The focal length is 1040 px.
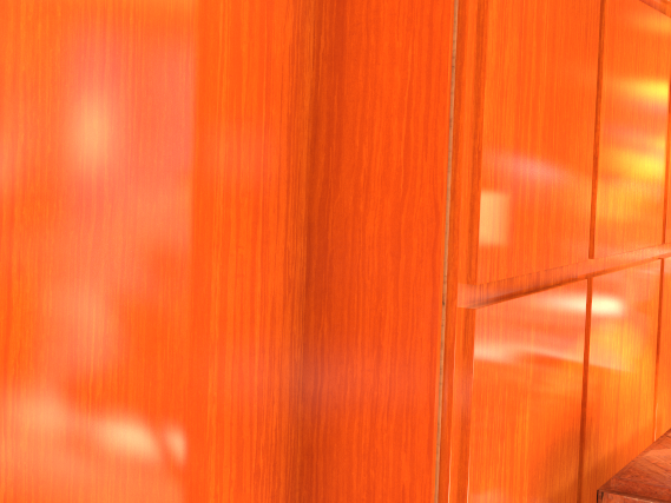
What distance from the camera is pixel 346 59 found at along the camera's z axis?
2.20 m

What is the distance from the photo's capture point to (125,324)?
1808mm

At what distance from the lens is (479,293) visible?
88.1 inches

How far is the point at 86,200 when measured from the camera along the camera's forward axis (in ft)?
5.59

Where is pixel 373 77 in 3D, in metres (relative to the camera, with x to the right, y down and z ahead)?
(0.08, -0.37, 2.17)

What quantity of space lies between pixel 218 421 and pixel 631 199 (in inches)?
63.9

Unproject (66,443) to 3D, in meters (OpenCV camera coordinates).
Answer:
(-0.44, 0.31, 1.71)

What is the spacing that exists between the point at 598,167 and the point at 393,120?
0.90m

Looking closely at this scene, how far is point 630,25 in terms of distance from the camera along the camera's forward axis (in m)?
3.00

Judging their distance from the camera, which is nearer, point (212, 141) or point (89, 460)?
point (89, 460)

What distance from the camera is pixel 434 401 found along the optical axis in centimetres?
215

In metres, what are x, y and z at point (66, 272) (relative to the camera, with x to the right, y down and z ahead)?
(-0.43, 0.03, 1.68)

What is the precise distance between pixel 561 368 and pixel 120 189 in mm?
1369

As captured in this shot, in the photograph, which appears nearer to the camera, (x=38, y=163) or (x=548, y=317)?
(x=38, y=163)

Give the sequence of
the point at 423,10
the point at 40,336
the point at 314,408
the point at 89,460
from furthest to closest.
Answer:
the point at 314,408
the point at 423,10
the point at 89,460
the point at 40,336

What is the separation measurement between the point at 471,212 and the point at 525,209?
0.86 feet

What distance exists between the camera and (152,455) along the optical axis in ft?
6.23

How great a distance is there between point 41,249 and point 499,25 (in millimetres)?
1072

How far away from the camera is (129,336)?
182 cm

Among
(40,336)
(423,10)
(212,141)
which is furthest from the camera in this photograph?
(423,10)

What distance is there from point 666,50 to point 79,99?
230 centimetres

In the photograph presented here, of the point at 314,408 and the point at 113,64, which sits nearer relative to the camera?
the point at 113,64

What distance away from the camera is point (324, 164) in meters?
2.25
